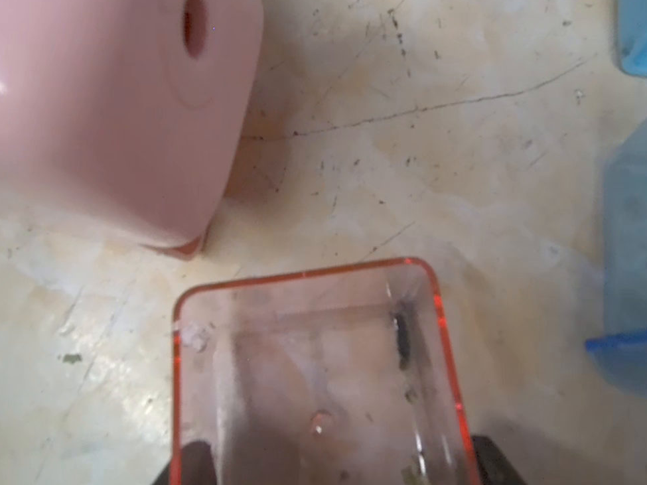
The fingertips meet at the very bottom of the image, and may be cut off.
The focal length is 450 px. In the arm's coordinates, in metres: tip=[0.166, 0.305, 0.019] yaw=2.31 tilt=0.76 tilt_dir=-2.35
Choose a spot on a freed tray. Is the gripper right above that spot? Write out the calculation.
Freed tray: pixel (310, 382)
Going straight down, the gripper lands at: (335, 471)
Gap right in the image ≈ -0.006 m
Gap up in the image ≈ 0.017 m
Image right, in the arm's axes = (cos(yaw), sin(yaw)) = (cos(2.31), sin(2.31)) = (-0.674, 0.739)
Image up, in the arm's axes = (-sin(yaw), cos(yaw)) = (-0.739, -0.674)
Move = gap right × image right + gap up × image up = -0.006 × (-0.674, 0.739) + 0.017 × (-0.739, -0.674) = (-0.009, -0.016) m
Goal = tip + move = (0.166, 0.305) + (-0.009, -0.016) = (0.157, 0.289) m
Distance to move = √((-0.009)² + (-0.016)²) = 0.018 m
Lined up (within 0.02 m)? 0.018 < 0.02, so yes
